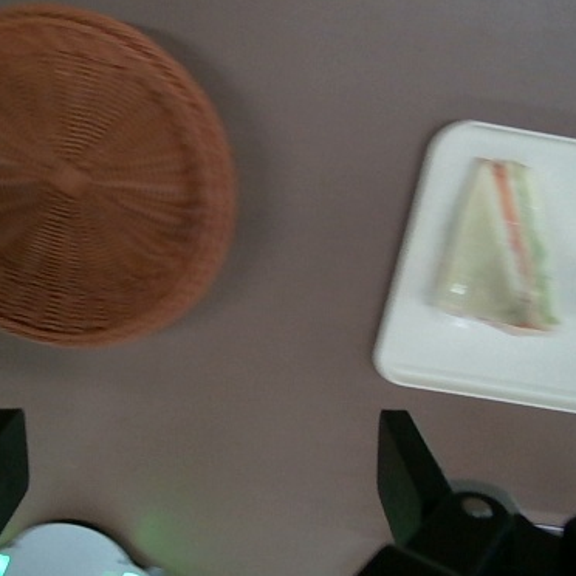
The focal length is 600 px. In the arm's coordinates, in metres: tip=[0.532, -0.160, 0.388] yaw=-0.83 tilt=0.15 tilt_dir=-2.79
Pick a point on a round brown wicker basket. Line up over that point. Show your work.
Round brown wicker basket: pixel (59, 168)
Spot straight below the gripper: (260, 152)
Gap right in the image ≈ -0.179 m
Gap up in the image ≈ -0.011 m
Image right, in the arm's axes = (cos(yaw), sin(yaw)) = (cos(-0.83), sin(-0.83)) = (0.675, -0.738)
Image up, in the arm's axes = (-sin(yaw), cos(yaw)) = (0.738, 0.675)
Move = gap right · image right + gap up · image up = -0.179 · (0.675, -0.738) + (-0.011) · (0.738, 0.675) = (-0.129, 0.125) m
Target = tip + move = (0.532, -0.160) + (-0.129, 0.125) = (0.403, -0.035) m
Distance to move = √((-0.129)² + 0.125²) = 0.180 m
Lined up to begin with (within 0.02 m)? 0.180 ≥ 0.02, so no
